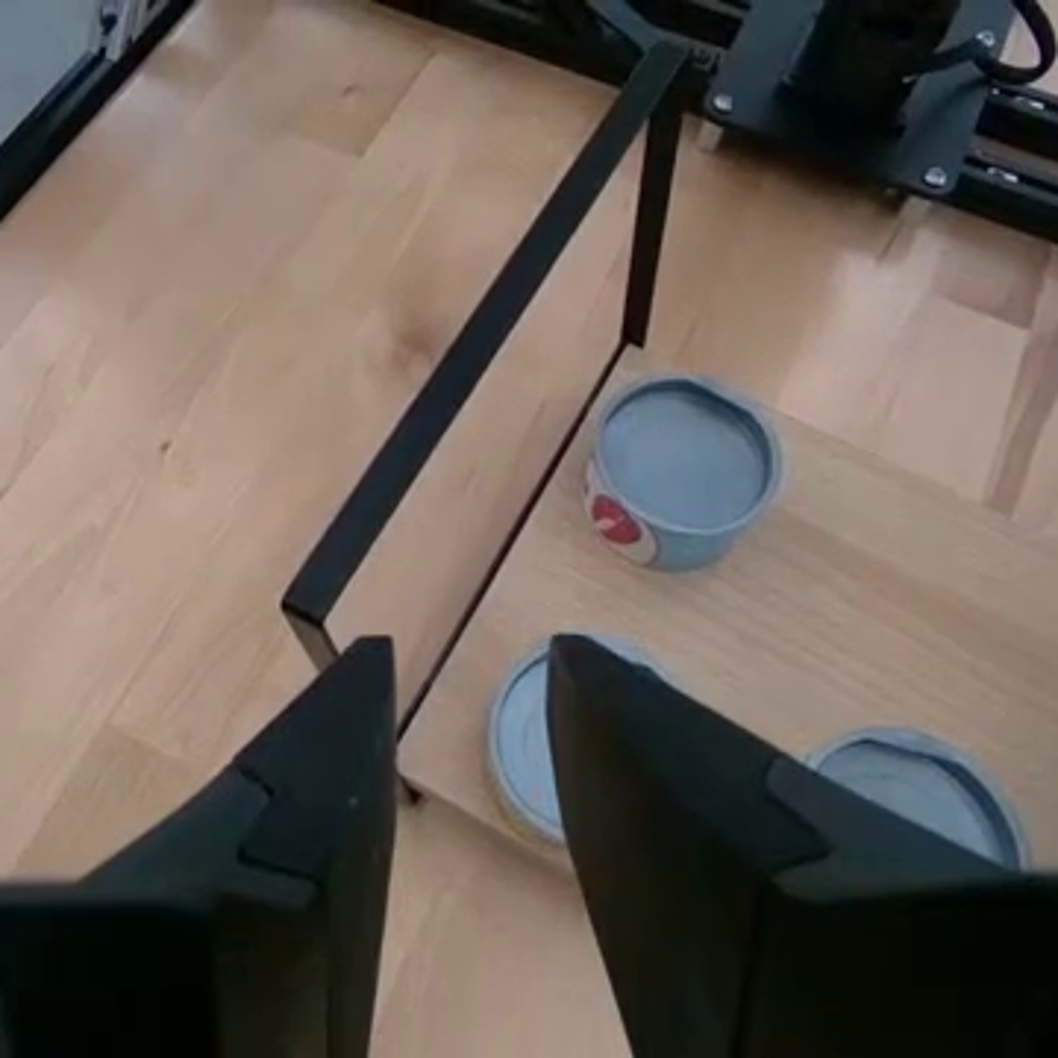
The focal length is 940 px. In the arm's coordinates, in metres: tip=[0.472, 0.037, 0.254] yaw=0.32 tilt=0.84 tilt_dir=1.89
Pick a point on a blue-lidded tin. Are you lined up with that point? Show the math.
Blue-lidded tin: at (683, 474)
Where the gripper would land if lowered straight down: (422, 909)
Error right in the image ≈ 0.091 m
Error up in the image ≈ 0.136 m
Image right, in the arm's axes = (cos(yaw), sin(yaw)) = (cos(0.32), sin(0.32)) = (0.949, 0.315)
Image up, in the arm's axes = (-sin(yaw), cos(yaw)) = (-0.315, 0.949)
Move = error right × image right + error up × image up = 0.091 × (0.949, 0.315) + 0.136 × (-0.315, 0.949) = (0.044, 0.158) m
New position = tip + move = (0.472, 0.037) + (0.044, 0.158) = (0.516, 0.195) m
Length of the move = √(0.044² + 0.158²) = 0.164 m
Lined up (within 0.02 m)? 0.164 ≥ 0.02, so no
